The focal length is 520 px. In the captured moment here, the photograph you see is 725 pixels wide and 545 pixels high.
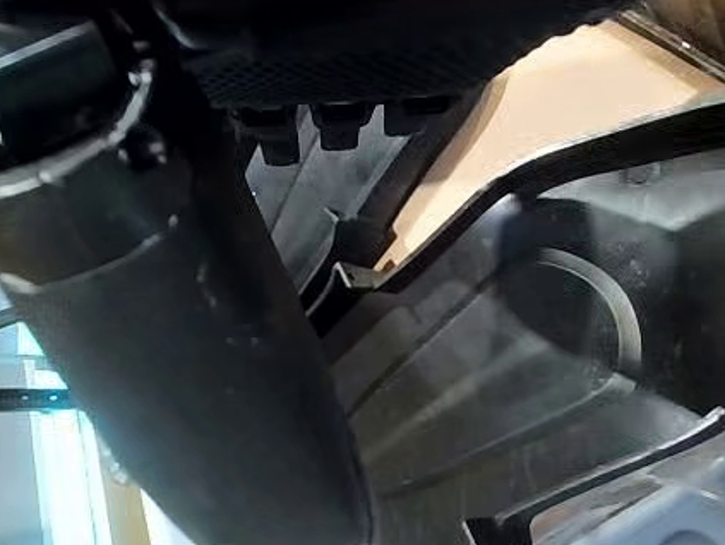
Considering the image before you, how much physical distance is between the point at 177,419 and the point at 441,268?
211 millimetres

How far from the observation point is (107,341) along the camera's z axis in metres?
0.060

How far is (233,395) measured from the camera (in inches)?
2.71

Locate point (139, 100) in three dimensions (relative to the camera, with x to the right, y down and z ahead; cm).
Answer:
(-2.4, -1.8, 5.2)

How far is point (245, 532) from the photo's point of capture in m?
0.080

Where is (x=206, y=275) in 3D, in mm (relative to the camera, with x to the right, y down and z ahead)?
(-19, 0, 61)

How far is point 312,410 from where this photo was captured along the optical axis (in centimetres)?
7.9

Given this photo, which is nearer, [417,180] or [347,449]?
[347,449]

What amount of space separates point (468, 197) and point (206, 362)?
0.211 m

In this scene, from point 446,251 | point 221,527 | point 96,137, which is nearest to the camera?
point 96,137

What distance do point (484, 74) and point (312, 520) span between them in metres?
0.070

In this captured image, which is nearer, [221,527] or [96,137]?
[96,137]

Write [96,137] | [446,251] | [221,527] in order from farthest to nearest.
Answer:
1. [446,251]
2. [221,527]
3. [96,137]

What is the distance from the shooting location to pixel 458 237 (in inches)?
10.39

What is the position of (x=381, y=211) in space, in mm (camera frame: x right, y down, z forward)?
(10, -35, 299)

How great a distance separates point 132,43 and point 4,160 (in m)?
0.019

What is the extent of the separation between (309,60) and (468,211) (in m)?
0.206

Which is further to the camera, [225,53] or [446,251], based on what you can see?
[446,251]

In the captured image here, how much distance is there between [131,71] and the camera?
0.053 metres

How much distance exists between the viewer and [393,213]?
29.6 centimetres

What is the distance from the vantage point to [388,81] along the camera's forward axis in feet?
0.215

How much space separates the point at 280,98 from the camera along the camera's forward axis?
6.6 centimetres
